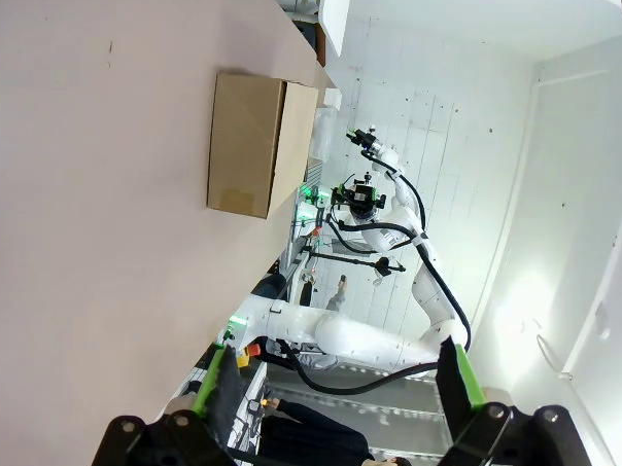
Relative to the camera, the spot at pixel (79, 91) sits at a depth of 21.6 cm.
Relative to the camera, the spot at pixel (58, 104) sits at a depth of 19.9 cm.
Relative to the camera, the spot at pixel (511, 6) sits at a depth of 195.2 cm.
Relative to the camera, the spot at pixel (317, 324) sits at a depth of 100.9 cm.
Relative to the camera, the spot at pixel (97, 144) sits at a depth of 25.2 cm.
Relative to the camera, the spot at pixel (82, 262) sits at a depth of 26.1 cm.
